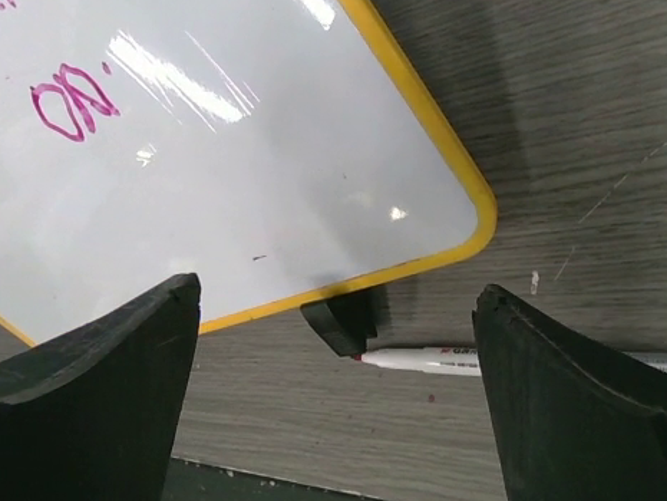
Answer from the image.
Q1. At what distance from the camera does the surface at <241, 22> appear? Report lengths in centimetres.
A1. About 15.5 centimetres.

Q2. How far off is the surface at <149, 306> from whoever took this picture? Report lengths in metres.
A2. I'd estimate 0.120 metres.

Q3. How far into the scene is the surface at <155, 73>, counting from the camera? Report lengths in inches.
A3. 7.0 inches from the camera.

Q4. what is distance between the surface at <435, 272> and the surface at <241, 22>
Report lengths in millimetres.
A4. 122 millimetres

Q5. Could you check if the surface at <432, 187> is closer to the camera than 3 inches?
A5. No.

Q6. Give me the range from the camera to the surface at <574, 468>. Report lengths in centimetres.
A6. The depth is 8.7 centimetres.

